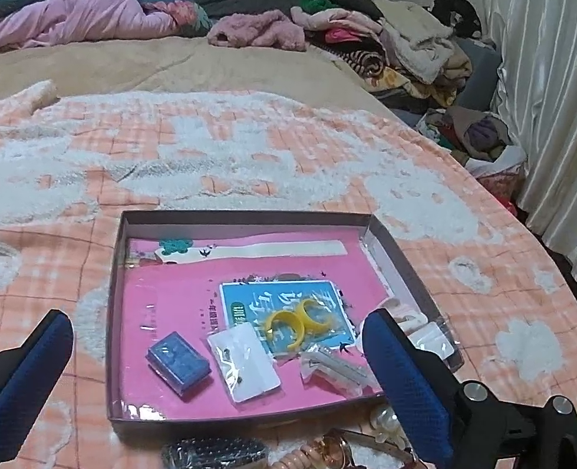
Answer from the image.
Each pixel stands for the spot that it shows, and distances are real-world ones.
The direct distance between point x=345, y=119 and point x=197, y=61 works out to 21.0 inches.
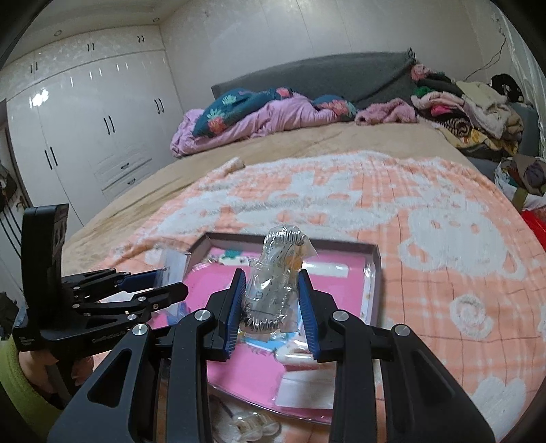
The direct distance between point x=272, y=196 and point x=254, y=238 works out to 8.3 inches.
